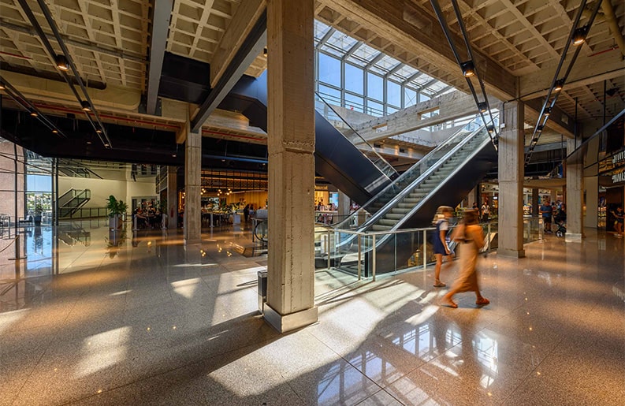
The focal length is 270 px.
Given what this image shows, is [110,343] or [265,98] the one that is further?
[265,98]

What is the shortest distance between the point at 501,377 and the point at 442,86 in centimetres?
2761

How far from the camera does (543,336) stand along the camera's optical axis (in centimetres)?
311

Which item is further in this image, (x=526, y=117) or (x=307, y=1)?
(x=526, y=117)

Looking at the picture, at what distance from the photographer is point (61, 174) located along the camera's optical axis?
22.3 metres

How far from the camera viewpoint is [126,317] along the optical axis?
3678 millimetres

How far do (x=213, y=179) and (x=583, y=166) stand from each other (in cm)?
2075

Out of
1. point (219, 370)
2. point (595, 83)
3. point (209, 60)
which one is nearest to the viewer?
point (219, 370)

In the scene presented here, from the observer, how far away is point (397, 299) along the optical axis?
4.29 meters

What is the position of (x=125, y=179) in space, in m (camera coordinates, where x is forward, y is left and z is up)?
(27.92, 18.98, 2.40)

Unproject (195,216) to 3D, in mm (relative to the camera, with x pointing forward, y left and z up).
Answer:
(10227, 4341, -499)

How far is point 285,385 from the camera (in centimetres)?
228

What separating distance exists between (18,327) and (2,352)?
28.1 inches

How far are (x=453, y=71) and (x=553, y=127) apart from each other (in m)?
7.67

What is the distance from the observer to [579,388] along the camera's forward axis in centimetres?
224

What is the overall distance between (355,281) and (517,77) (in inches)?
288

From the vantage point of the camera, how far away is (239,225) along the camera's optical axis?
18.0 meters

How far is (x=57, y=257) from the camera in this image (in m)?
7.48

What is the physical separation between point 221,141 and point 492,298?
47.6ft

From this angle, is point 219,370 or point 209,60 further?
point 209,60

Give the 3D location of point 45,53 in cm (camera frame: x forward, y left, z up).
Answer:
(610, 593, 332)

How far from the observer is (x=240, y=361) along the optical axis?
2.64m

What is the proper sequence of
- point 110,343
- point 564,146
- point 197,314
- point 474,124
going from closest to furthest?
point 110,343 < point 197,314 < point 474,124 < point 564,146
